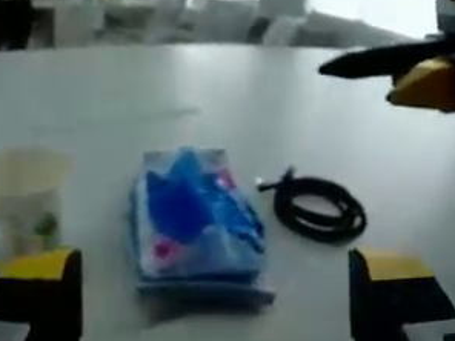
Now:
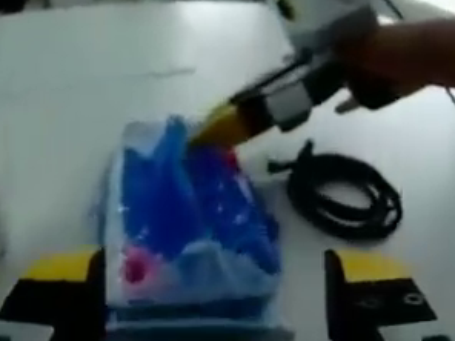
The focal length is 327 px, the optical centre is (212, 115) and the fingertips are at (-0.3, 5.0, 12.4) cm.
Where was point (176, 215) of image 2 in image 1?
[192, 212]
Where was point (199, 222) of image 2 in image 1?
[211, 215]
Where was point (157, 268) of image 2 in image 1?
[177, 248]
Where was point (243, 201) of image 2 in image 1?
[238, 209]
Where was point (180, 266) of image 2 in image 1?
[196, 245]
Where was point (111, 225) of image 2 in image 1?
[141, 224]
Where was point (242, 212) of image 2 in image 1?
[238, 215]
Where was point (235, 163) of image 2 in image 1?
[233, 181]
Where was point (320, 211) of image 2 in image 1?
[297, 219]
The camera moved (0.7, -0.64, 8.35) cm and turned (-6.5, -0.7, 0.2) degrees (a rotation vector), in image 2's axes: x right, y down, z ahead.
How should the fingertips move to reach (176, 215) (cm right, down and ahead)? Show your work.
In image 1: (192, 212)
Lens distortion: small
With the camera's turn undone = (192, 212) rotated by (6.5, 0.7, -0.2) degrees = (197, 173)
Shift in y = 173 - 215 = -42 px
Pixels from centre = 173 - 115 = 58 px
Depth = (focal length * move down - pixels from centre * move ahead) / shift = (327 * (-0.64) - 58 * 8.35) / (-42) = (-209.28 - 484.3) / (-42) = -693.58 / (-42) = 16.5 cm
Right of the camera: about -1.9 cm
Down from the camera: about 5.3 cm
From the fingertips = (right, down, depth) - fingertips = (-1.9, 5.3, 16.5) - (-0.3, 5.0, 12.4) = (-1.6, 0.3, 4.1) cm
Between the fingers? no
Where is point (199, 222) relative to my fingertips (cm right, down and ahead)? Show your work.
In image 1: (211, 215)
Lens distortion: small
With the camera's turn undone = (211, 215) rotated by (6.5, 0.7, -0.2) degrees = (215, 176)
Shift in y = 176 - 222 = -46 px
Pixels from centre = 176 - 115 = 61 px
Depth = (focal length * move down - pixels from centre * move ahead) / shift = (327 * (-0.64) - 61 * 8.35) / (-46) = (-209.28 - 509.35) / (-46) = -718.63 / (-46) = 15.6 cm
Right of the camera: about -0.6 cm
Down from the camera: about 5.3 cm
From the fingertips = (right, down, depth) - fingertips = (-0.6, 5.3, 15.6) - (-0.3, 5.0, 12.4) = (-0.3, 0.3, 3.2) cm
Between the fingers? no
